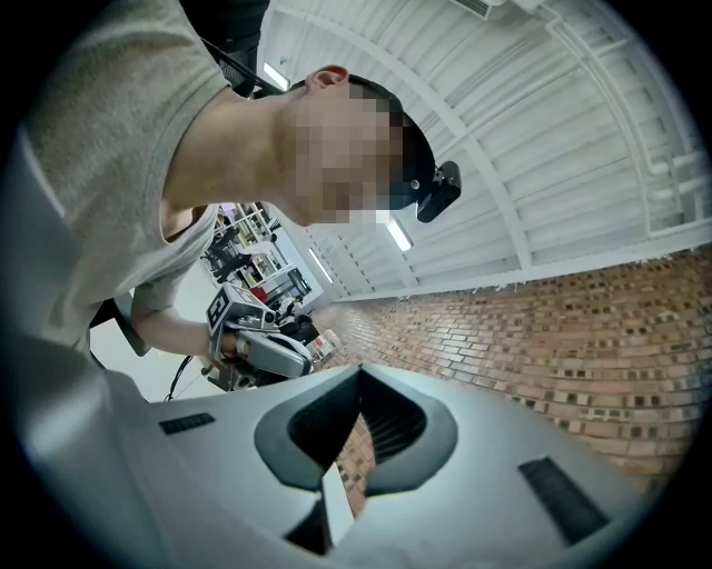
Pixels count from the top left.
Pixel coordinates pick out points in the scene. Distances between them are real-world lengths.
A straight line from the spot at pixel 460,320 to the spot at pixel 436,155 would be 68.3 inches long.
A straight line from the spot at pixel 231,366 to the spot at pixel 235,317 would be 2.7 inches long.
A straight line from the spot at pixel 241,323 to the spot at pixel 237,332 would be 0.8 inches long.
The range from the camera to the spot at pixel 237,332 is 7.3 inches.
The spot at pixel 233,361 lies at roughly 7.4 inches from the camera.
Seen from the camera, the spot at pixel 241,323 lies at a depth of 8.0 inches.
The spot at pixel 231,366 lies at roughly 7.4 inches from the camera.
